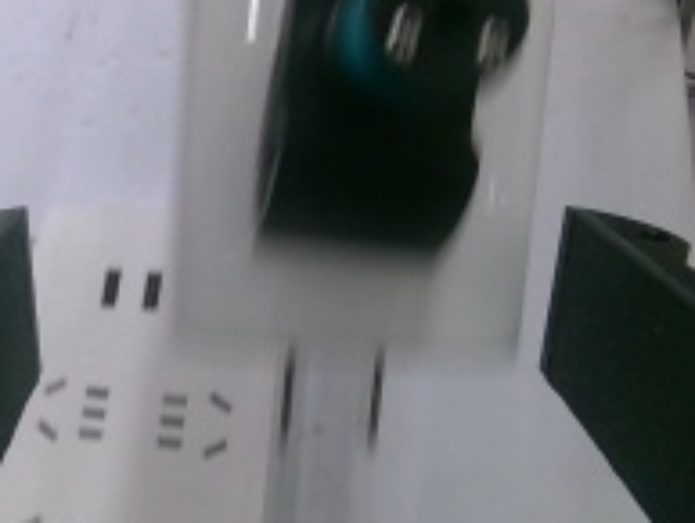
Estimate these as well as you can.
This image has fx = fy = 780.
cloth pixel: not in this picture
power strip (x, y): (181,485)
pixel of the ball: not in this picture
